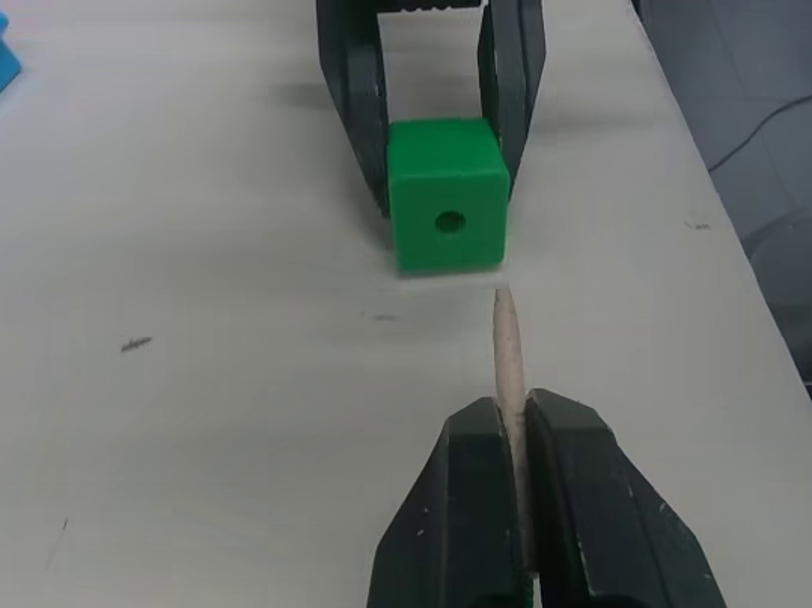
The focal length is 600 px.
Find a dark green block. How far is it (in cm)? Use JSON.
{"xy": [449, 181], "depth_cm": 14.0}
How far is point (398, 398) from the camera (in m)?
0.14
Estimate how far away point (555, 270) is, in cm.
16.5
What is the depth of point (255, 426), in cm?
13.5
